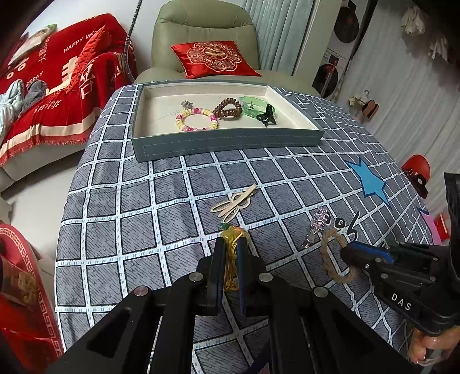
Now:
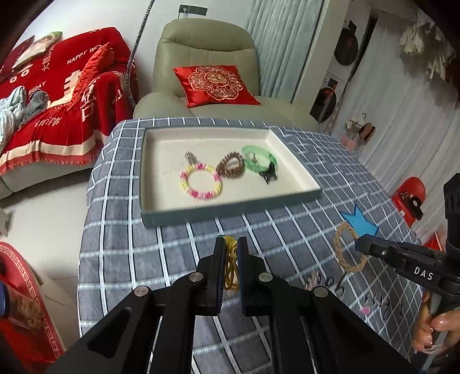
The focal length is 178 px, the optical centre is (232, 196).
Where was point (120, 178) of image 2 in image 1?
[116, 126]
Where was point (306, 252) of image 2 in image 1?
[311, 189]
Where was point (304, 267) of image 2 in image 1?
[311, 204]
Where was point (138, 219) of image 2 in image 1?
[130, 156]
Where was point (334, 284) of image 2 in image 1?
[345, 226]
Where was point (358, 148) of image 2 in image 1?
[361, 125]
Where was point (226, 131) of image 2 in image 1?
[223, 86]
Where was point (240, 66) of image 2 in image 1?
[239, 42]
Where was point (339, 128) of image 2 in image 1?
[342, 105]
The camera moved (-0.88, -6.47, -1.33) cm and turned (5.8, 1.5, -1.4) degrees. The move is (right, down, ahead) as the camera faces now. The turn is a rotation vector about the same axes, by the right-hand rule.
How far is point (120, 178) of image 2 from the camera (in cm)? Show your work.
Match in image 1: (116, 126)
Lens distortion: too large to triangulate
Estimated depth: about 24.1 cm
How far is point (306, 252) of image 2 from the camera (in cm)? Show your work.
Match in image 1: (311, 189)
Lens distortion: too large to triangulate
Estimated depth: about 22.8 cm
